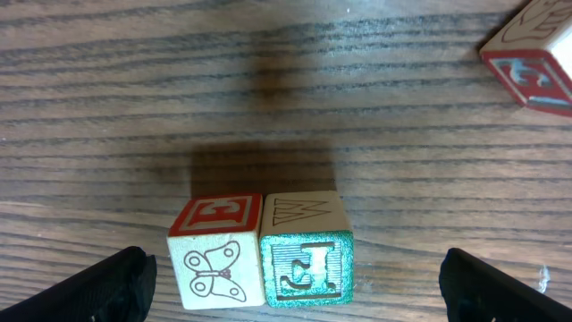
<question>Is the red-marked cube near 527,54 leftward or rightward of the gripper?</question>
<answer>right</answer>
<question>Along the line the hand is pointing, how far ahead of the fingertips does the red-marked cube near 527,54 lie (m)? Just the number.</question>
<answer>0.016</answer>
